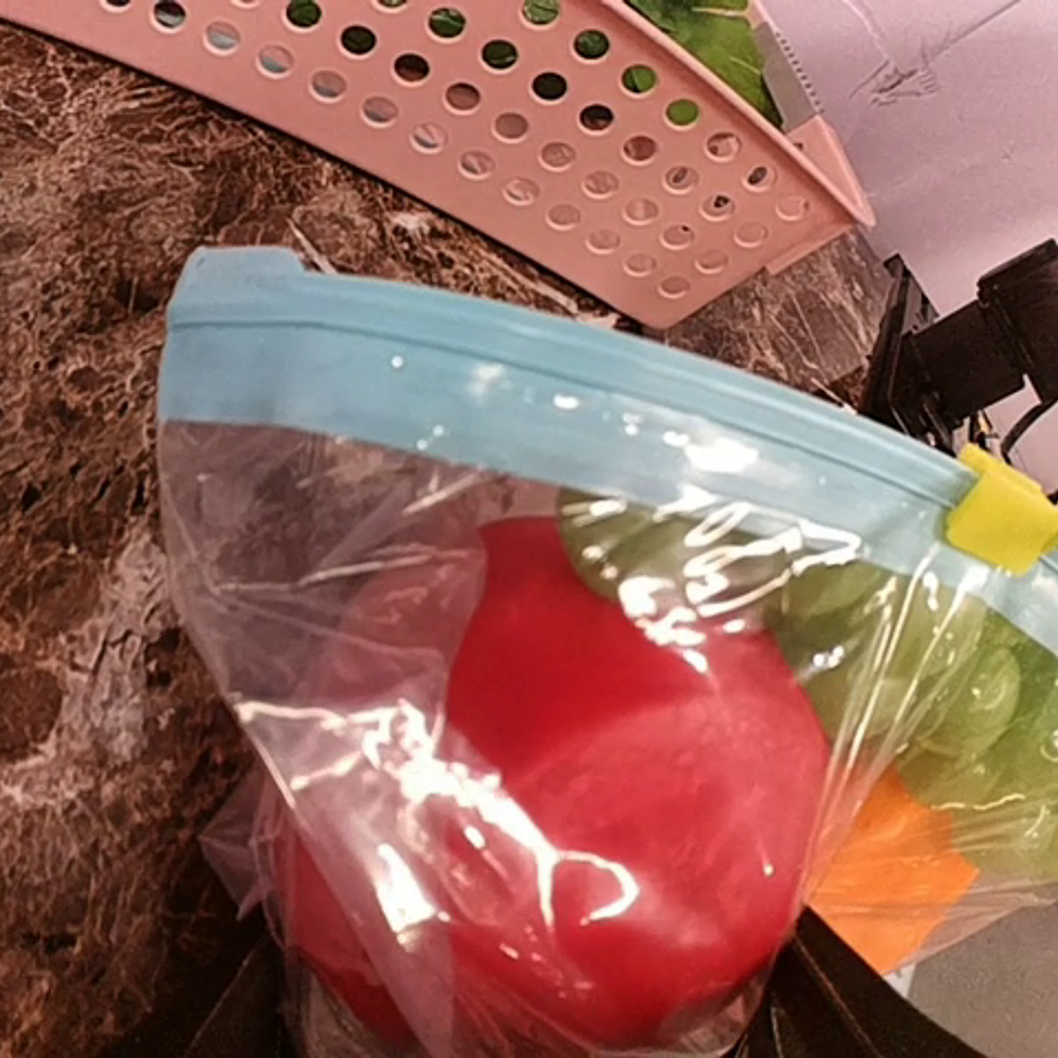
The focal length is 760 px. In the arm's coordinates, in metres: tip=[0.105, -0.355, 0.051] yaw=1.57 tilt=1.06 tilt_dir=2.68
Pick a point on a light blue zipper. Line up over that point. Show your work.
Light blue zipper: at (448, 375)
Going straight down, the gripper lands at: (527, 932)
Gap right in the picture ≈ -0.042 m
Gap up in the picture ≈ 0.042 m
Picture right, in the arm's axes = (cos(yaw), sin(yaw)) = (cos(1.57), sin(1.57)) = (0.001, 1.000)
Picture up, in the arm's axes = (-sin(yaw), cos(yaw)) = (-1.000, 0.001)
Move = gap right · picture right + gap up · picture up = -0.042 · (0.001, 1.000) + 0.042 · (-1.000, 0.001) = (-0.042, -0.042) m
Target = tip + move = (0.105, -0.355) + (-0.042, -0.042) = (0.063, -0.397) m
Length of the move = √((-0.042)² + (-0.042)²) = 0.059 m
Already lined up (within 0.02 m)? 0.059 ≥ 0.02, so no
